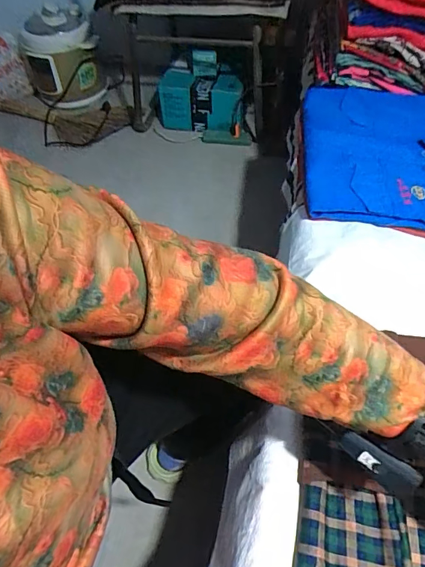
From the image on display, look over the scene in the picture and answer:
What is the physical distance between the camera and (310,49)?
100.8 cm

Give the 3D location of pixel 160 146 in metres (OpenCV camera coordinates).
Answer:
(-0.186, -0.487, 1.468)

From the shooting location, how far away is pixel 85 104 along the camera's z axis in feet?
4.993

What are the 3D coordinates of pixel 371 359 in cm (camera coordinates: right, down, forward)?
(11.7, 5.6, 30.6)

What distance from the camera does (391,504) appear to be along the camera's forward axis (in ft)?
1.346

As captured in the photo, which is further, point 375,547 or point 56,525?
point 375,547

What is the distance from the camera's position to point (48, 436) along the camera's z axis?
0.789 feet

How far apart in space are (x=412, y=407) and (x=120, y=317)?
0.221 meters

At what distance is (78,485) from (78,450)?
0.026m

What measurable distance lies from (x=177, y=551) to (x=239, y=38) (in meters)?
1.245

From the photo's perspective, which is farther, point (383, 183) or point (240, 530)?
point (383, 183)

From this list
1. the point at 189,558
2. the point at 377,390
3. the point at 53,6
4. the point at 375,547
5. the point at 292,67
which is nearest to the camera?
the point at 377,390

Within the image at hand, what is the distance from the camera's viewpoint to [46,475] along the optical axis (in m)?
0.249

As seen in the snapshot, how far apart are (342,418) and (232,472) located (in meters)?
0.242

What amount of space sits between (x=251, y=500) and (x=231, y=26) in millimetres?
1157

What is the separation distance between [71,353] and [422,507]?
15.05 inches

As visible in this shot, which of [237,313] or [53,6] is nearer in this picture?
[237,313]

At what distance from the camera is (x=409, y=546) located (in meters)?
0.396

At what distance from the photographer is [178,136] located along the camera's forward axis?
1465 millimetres

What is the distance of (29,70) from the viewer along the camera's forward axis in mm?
1506

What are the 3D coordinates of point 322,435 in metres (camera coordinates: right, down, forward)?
(0.119, 0.165, 0.452)

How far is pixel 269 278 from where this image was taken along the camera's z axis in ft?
0.985

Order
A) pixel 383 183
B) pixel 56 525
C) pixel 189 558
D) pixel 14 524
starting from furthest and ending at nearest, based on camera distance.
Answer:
1. pixel 189 558
2. pixel 383 183
3. pixel 56 525
4. pixel 14 524
